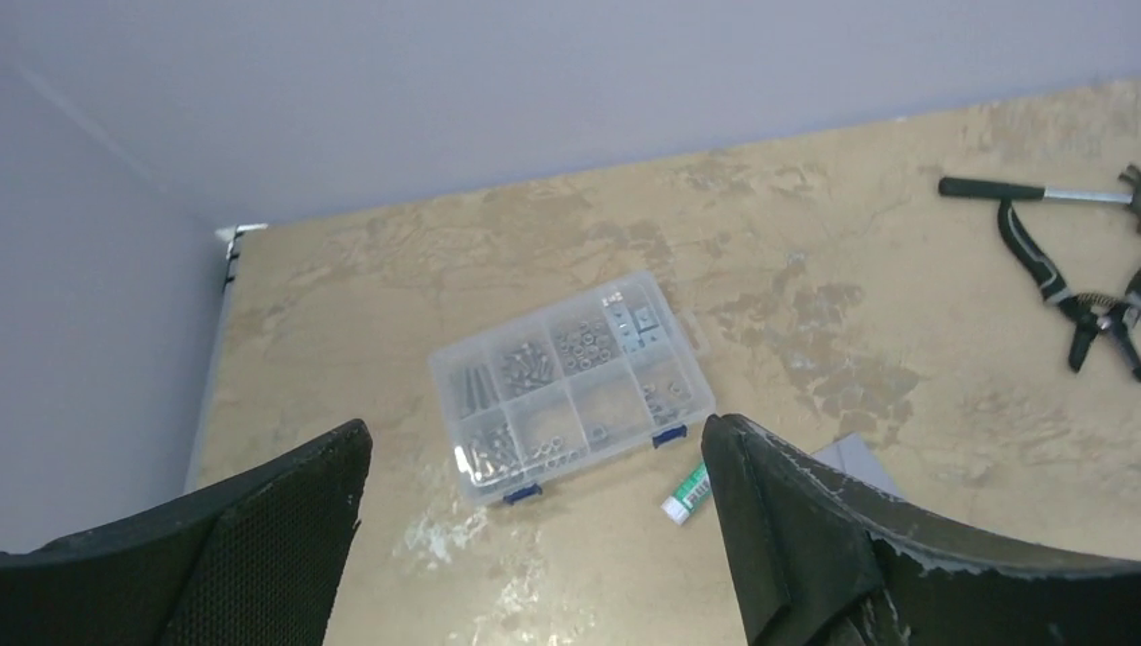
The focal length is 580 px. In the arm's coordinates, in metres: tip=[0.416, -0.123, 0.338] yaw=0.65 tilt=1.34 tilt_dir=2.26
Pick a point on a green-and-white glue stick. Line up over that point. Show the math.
Green-and-white glue stick: at (690, 494)
Going straight down, the gripper lands at: (631, 563)
Gap right in the image ~ 0.048 m
Gap up in the image ~ 0.046 m
Image right, in the arm's axes = (cos(yaw), sin(yaw)) = (cos(0.65), sin(0.65)) = (0.796, 0.605)
Image up, in the arm's axes = (-sin(yaw), cos(yaw)) = (-0.605, 0.796)
Move = gap right * image right + gap up * image up = 0.048 * (0.796, 0.605) + 0.046 * (-0.605, 0.796) = (0.010, 0.066) m
Goal = tip + move = (0.416, -0.123) + (0.010, 0.066) = (0.426, -0.057) m
Distance to move = sqrt(0.010**2 + 0.066**2) = 0.067 m
Lined up to begin with (within 0.02 m)? 0.067 >= 0.02, so no
